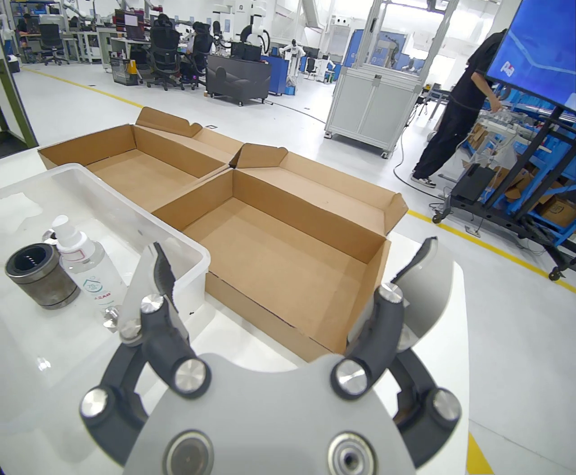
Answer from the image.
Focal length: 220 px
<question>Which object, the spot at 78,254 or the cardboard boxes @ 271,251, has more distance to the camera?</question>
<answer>the cardboard boxes @ 271,251</answer>
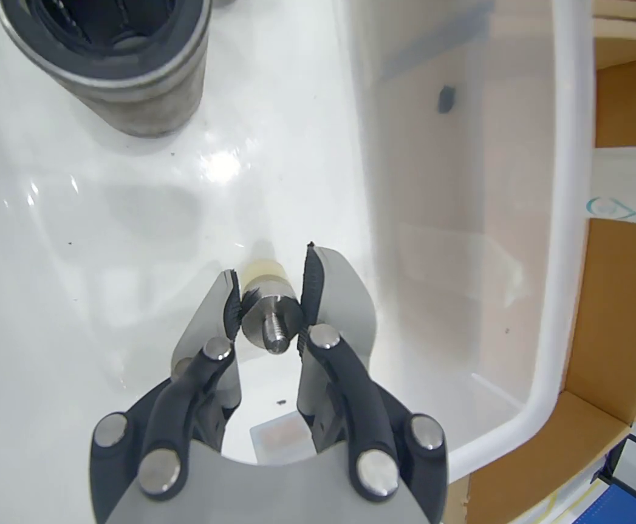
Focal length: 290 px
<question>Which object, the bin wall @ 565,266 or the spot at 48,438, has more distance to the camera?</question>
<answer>the spot at 48,438</answer>
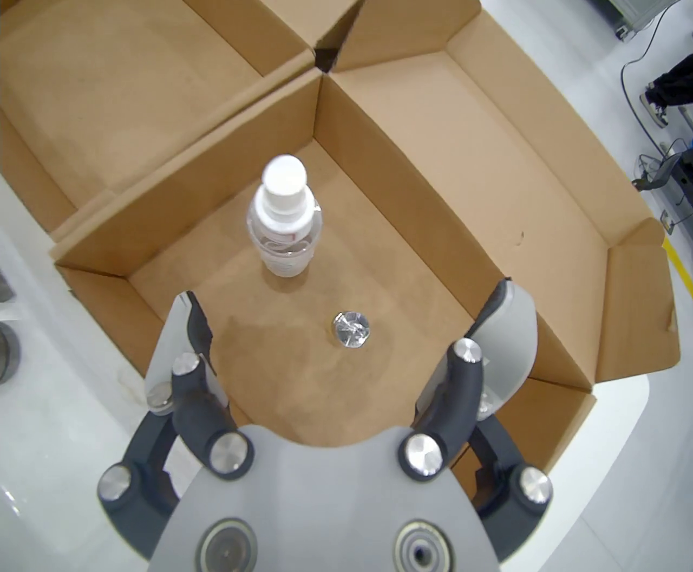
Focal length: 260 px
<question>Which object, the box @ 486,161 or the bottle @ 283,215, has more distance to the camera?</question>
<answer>the box</answer>
